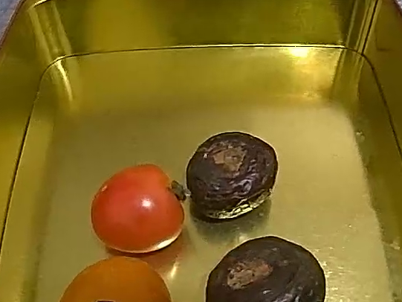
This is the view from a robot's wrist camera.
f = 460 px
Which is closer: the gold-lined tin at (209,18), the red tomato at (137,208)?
red tomato
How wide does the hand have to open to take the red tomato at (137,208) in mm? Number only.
32
